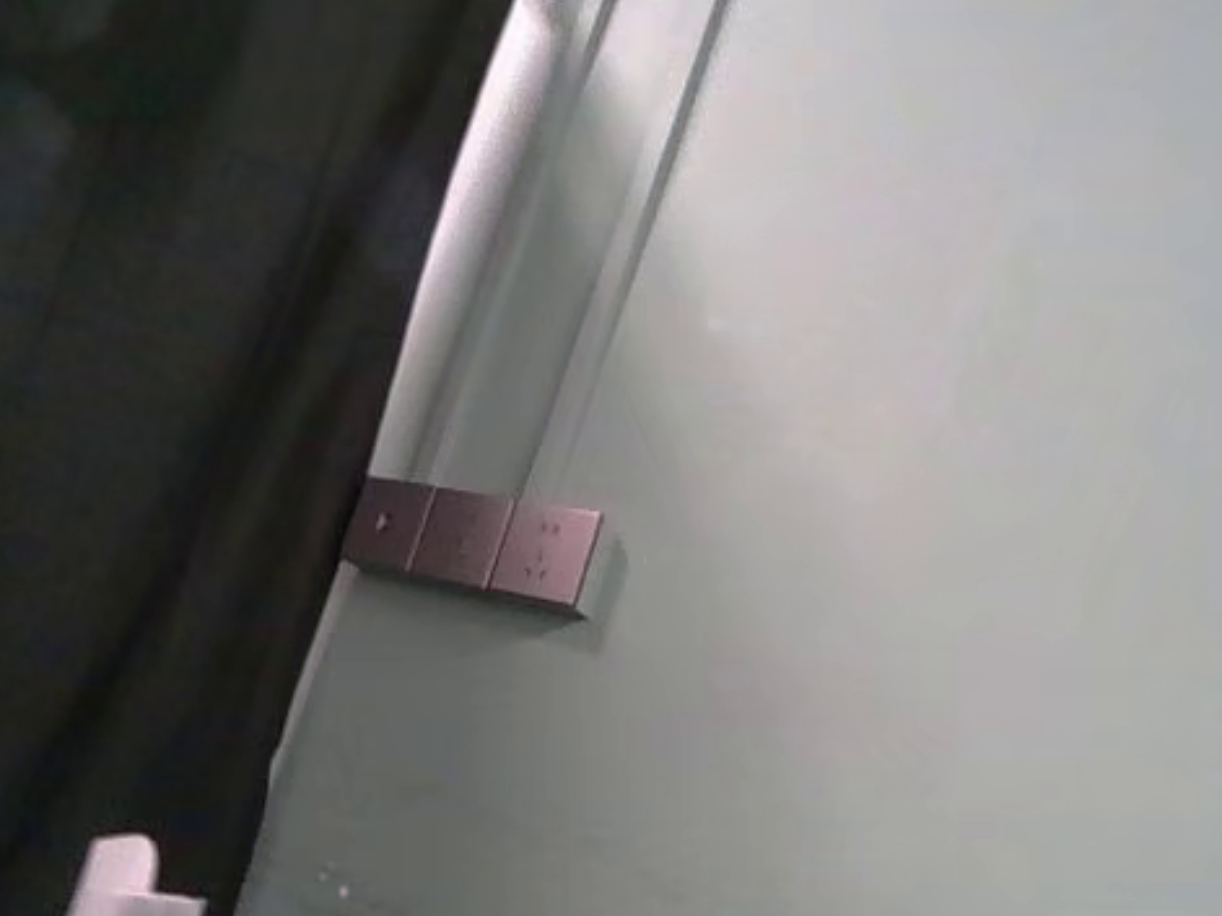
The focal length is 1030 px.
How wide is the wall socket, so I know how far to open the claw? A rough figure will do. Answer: About 0.09 m across.
